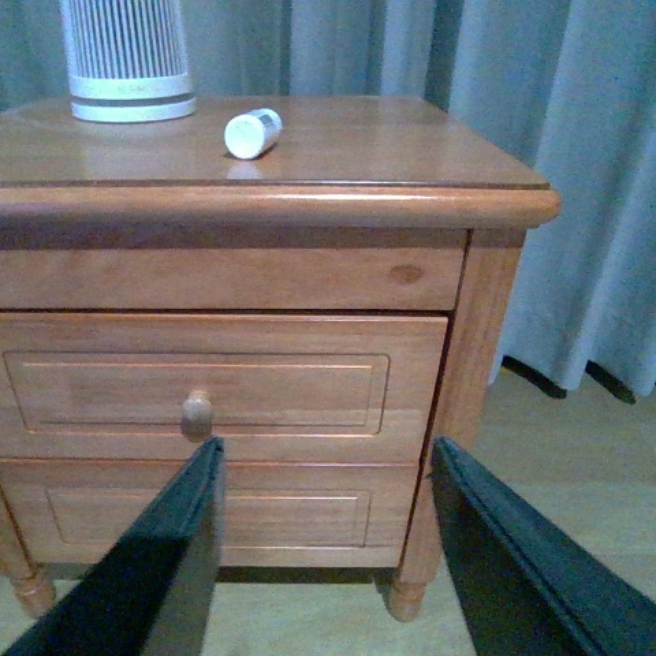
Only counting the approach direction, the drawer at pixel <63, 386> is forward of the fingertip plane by 27.7 centimetres.
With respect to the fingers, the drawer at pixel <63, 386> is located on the left.
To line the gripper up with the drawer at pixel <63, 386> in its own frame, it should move 18.2 centimetres to the left and 18.2 centimetres down.
